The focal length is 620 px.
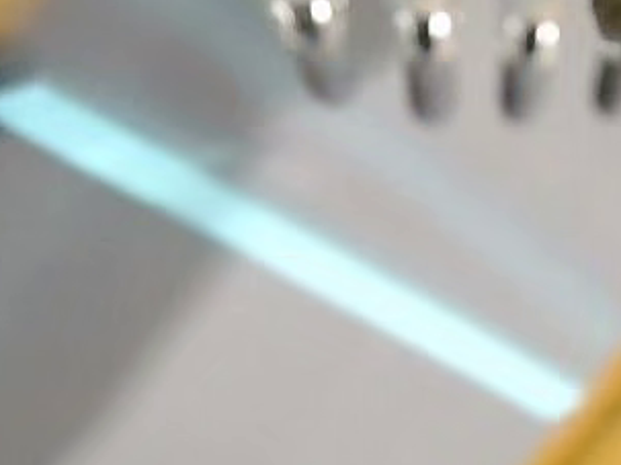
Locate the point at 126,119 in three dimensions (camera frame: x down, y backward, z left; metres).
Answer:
(-0.124, -0.751, 0.196)

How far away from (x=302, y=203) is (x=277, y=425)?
0.319 meters

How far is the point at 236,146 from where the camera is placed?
76.9 cm

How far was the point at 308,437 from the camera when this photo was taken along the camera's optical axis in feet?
2.942

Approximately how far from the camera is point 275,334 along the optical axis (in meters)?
0.843

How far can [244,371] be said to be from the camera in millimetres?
854

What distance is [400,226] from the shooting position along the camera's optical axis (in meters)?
0.805

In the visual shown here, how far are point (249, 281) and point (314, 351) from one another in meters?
0.132

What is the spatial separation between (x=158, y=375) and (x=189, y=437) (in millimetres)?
102

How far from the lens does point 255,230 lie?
0.801 metres

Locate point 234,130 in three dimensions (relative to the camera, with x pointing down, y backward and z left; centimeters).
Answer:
(-11.9, -76.2, 8.3)

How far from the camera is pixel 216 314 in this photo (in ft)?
2.723

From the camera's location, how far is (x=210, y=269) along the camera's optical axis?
0.812 metres

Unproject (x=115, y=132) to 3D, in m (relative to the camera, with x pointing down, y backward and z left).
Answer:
(-0.111, -0.755, 0.207)

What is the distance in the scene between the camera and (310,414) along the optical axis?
884mm

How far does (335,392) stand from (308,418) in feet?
0.177
